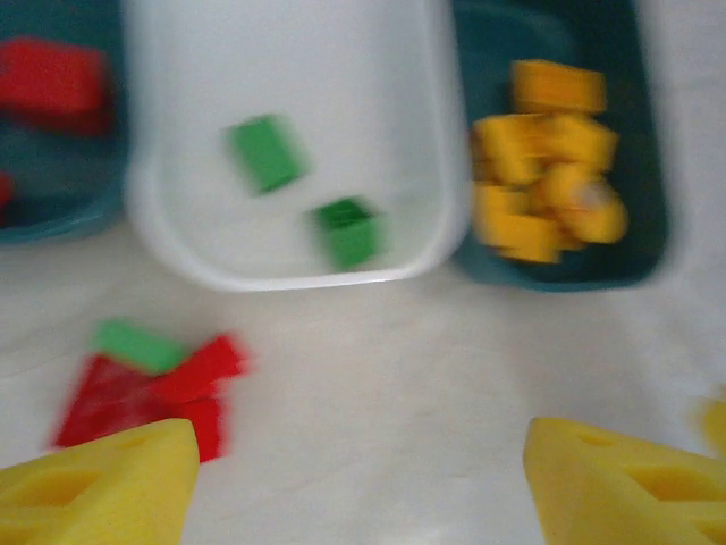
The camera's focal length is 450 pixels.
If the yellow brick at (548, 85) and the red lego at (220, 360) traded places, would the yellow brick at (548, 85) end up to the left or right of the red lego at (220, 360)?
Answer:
Left.
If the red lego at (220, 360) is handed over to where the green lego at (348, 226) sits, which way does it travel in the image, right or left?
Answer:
Right.
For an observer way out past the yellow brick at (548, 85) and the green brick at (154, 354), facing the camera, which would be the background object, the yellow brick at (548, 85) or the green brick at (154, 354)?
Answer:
The green brick.
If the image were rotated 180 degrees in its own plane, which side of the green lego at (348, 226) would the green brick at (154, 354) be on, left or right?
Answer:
Right.
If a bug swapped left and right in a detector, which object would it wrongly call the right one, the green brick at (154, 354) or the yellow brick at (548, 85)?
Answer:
The green brick.
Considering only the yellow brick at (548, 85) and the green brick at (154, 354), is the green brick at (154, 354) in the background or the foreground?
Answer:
The foreground.
